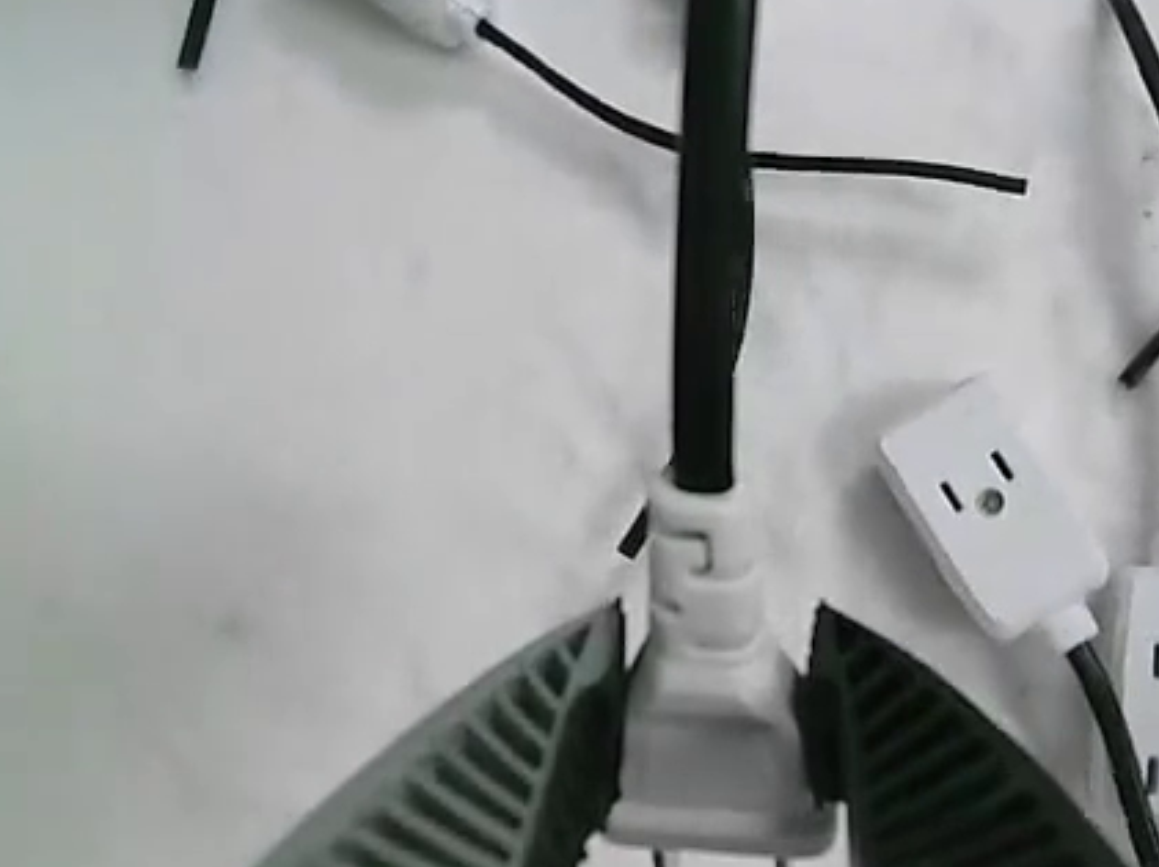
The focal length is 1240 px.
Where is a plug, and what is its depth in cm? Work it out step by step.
Pixel: (1017, 557)
Edge pixels: (923, 414), (1076, 643)
Size in the image = √((1076 − 923)² + (643 − 414)²) = 275 px
True size ≈ 5.8 cm
Distance = focal length × true size ÷ size in the image = 1240 × 5.8 ÷ 275 = 26.2 cm
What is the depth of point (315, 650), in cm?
29.0
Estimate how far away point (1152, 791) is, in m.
0.258
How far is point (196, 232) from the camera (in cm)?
31.0
